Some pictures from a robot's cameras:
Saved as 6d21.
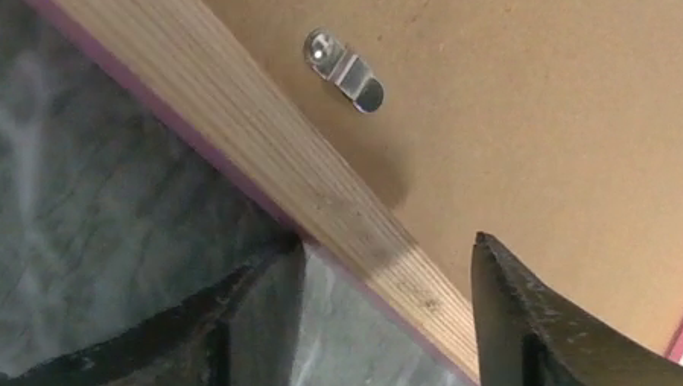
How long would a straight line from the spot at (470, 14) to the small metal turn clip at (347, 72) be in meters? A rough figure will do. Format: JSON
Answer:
{"result_m": 0.04}
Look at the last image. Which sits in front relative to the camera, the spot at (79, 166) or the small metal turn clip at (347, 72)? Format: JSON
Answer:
{"result": "spot at (79, 166)"}
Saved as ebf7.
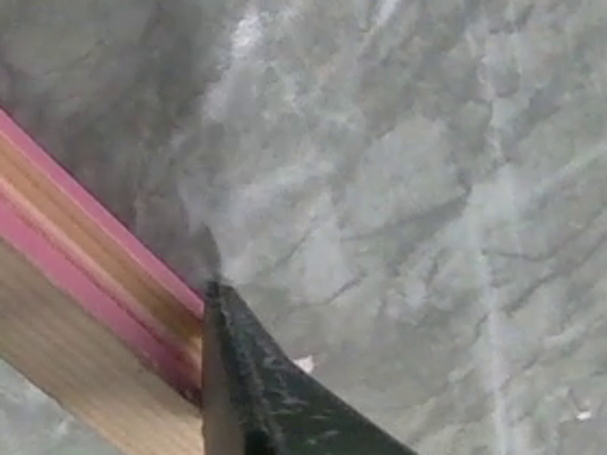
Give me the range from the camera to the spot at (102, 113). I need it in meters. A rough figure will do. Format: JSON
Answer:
{"result_m": 0.13}
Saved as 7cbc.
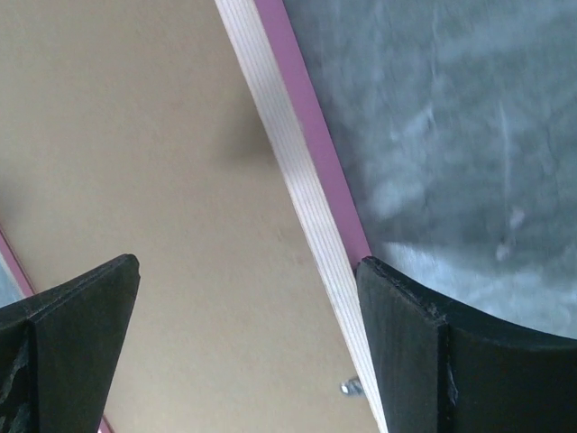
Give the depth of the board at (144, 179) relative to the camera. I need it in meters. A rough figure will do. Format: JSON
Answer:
{"result_m": 0.21}
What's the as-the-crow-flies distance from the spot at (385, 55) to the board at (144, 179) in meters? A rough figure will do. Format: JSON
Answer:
{"result_m": 0.14}
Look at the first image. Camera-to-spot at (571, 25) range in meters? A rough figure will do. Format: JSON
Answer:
{"result_m": 0.20}
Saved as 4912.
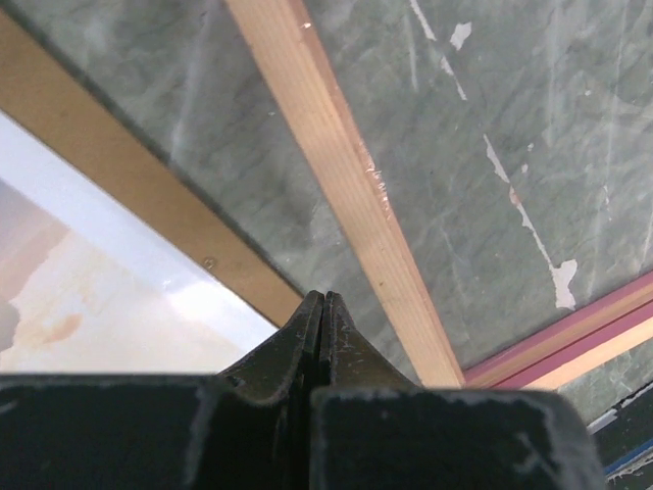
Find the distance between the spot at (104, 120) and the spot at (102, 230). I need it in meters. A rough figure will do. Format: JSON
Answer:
{"result_m": 0.04}
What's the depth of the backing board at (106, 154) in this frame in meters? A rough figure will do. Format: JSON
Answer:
{"result_m": 0.14}
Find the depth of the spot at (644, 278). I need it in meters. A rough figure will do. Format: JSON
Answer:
{"result_m": 0.22}
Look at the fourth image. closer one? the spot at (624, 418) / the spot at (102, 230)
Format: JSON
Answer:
{"result": "spot at (102, 230)"}
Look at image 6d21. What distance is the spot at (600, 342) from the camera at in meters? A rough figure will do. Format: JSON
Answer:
{"result_m": 0.09}
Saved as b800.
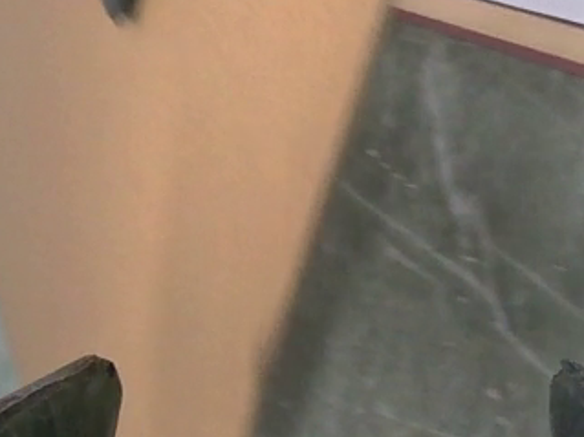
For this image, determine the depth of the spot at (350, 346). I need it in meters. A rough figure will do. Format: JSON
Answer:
{"result_m": 0.41}
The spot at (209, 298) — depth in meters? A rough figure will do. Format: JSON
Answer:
{"result_m": 0.19}
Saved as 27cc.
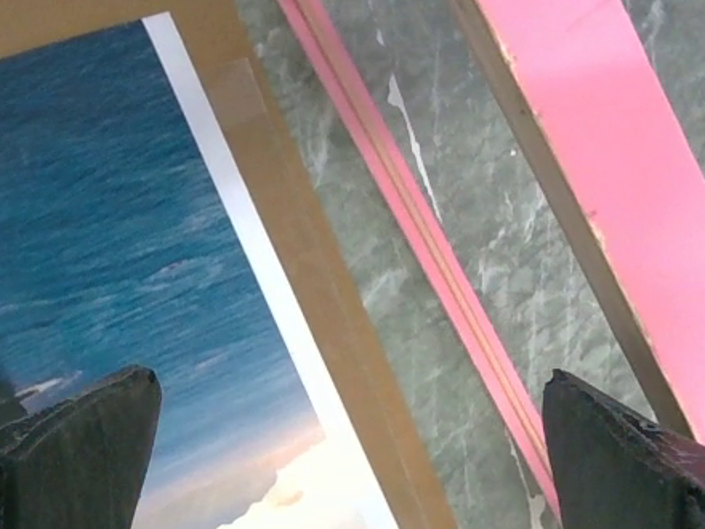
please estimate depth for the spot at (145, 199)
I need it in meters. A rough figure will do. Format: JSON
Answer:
{"result_m": 0.39}
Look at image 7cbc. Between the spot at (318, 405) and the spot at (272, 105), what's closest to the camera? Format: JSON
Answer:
{"result": "spot at (272, 105)"}
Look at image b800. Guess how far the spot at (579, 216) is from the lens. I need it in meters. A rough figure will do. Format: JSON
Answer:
{"result_m": 0.36}
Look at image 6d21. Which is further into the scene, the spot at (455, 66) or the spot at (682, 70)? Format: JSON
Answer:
{"result": "spot at (682, 70)"}
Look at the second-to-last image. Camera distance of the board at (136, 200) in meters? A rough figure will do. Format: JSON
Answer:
{"result_m": 0.23}
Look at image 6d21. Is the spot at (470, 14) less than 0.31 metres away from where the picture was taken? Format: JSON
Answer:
{"result": true}
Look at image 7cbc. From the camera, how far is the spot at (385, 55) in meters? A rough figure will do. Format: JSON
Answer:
{"result_m": 0.14}
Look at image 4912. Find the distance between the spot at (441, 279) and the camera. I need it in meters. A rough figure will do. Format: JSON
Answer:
{"result_m": 0.19}
